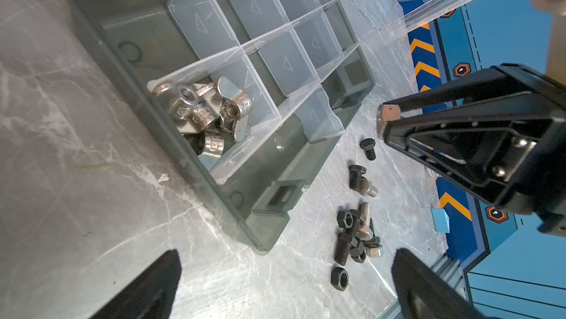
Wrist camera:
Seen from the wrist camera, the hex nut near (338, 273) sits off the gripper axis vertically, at 17.4 centimeters down.
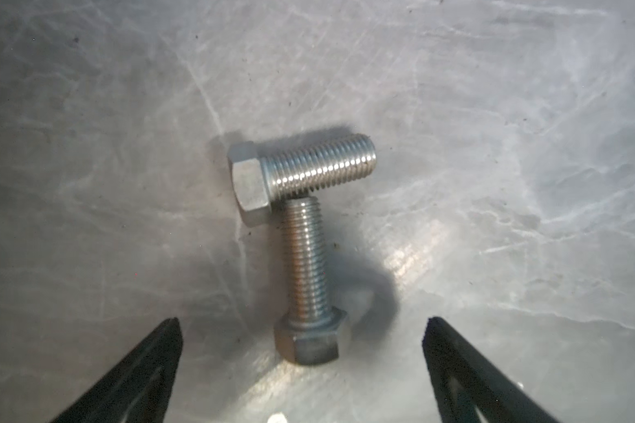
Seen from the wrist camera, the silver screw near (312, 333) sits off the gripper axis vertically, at 0.7 centimeters up.
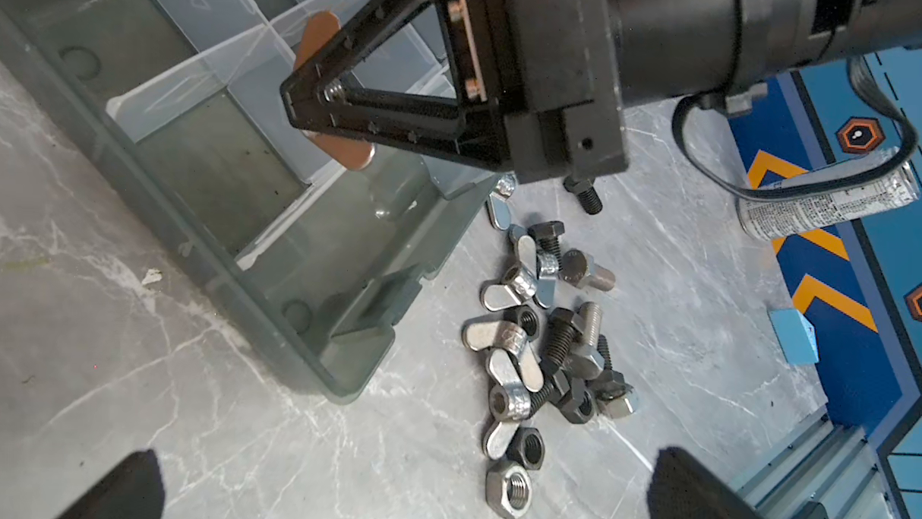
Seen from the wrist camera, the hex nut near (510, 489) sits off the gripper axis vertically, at 17.9 centimeters down.
